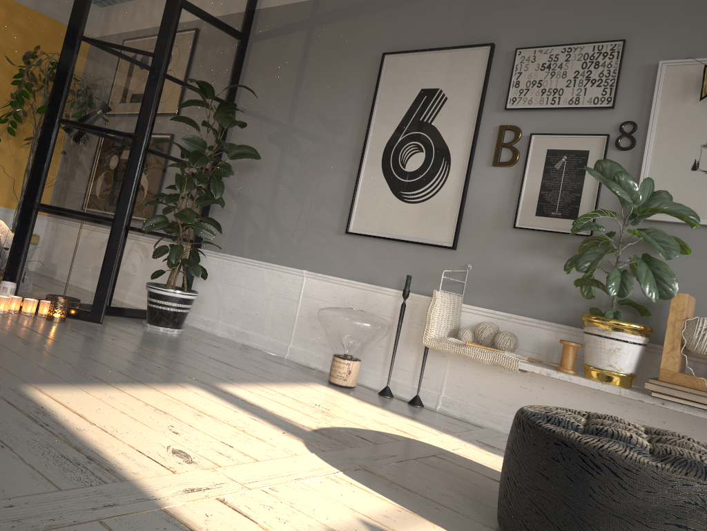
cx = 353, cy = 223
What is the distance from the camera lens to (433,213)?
11.8ft

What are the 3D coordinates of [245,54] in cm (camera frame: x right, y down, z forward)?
(-89, -139, 504)

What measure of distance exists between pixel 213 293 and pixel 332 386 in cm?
164

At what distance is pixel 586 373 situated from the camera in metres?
2.69

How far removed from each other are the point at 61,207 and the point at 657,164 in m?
3.44

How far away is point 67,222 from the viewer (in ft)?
12.7

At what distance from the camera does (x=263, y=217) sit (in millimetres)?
4525

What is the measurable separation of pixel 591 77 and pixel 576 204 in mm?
676

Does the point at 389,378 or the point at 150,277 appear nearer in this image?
the point at 389,378

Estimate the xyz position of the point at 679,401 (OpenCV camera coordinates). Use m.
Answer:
(1.28, 0.70, 2.40)

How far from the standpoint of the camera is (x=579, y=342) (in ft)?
9.79

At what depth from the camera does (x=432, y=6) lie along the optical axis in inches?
156

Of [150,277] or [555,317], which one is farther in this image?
[150,277]

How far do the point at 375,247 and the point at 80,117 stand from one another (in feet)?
6.78

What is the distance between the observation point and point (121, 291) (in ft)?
14.5

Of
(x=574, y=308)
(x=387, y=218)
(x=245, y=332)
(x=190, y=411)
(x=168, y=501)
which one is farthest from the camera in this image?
(x=245, y=332)

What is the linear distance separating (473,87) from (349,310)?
150 centimetres

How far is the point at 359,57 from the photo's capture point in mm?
4255

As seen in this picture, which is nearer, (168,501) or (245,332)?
(168,501)

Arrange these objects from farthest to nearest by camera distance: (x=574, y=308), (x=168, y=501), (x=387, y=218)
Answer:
(x=387, y=218) → (x=574, y=308) → (x=168, y=501)

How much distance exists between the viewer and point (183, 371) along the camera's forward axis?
2975 millimetres

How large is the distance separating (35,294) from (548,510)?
3396mm

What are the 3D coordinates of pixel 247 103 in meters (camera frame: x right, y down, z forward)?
(-0.85, -0.96, 4.90)
